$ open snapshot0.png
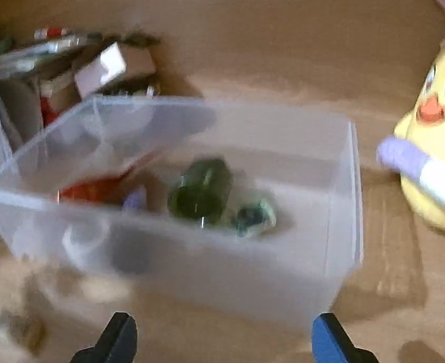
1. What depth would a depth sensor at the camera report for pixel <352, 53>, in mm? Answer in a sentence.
The distance between the camera and pixel <352, 53> comes out to 318 mm.
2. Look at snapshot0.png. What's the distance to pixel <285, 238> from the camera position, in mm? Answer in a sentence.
The image puts pixel <285, 238> at a depth of 251 mm.
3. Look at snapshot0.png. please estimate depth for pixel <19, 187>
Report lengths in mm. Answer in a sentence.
The estimated depth of pixel <19, 187> from the camera is 234 mm.
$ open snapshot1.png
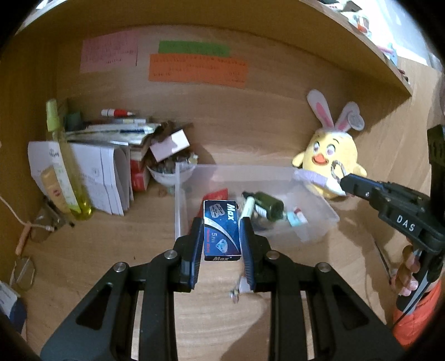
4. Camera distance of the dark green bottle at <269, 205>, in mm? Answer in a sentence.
From the lens, the dark green bottle at <269, 205> is about 280 mm away.
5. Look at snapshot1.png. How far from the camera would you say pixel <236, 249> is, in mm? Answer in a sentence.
Looking through the camera, pixel <236, 249> is about 116 mm away.
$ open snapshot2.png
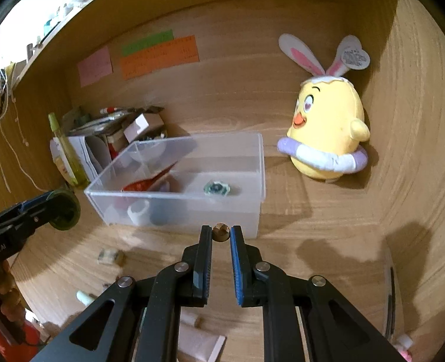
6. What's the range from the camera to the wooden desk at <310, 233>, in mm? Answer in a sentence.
The depth of the wooden desk at <310, 233> is 216 mm.
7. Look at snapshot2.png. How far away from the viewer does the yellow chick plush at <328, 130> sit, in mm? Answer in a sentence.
Along the camera's viewing axis, the yellow chick plush at <328, 130> is 220 mm out.
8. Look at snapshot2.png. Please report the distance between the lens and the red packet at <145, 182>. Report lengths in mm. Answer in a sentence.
Measured from the camera, the red packet at <145, 182> is 282 mm away.
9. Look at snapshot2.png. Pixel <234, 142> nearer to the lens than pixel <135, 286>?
No.
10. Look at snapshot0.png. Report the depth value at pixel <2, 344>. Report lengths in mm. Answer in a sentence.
Pixel <2, 344> appears at a camera distance of 174 mm.
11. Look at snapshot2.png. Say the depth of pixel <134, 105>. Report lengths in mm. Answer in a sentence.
In camera coordinates, pixel <134, 105> has a depth of 412 mm.
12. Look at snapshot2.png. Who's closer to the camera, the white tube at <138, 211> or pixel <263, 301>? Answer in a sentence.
Looking at the white tube at <138, 211> and pixel <263, 301>, the camera sits closer to pixel <263, 301>.
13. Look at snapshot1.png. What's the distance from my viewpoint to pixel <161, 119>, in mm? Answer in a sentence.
The distance between the lens and pixel <161, 119> is 348 mm.
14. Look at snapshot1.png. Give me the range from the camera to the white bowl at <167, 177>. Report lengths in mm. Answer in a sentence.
The white bowl at <167, 177> is at a depth of 311 mm.
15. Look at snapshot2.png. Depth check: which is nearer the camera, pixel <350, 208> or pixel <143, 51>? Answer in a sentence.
Between pixel <143, 51> and pixel <350, 208>, the nearer to the camera turns out to be pixel <350, 208>.
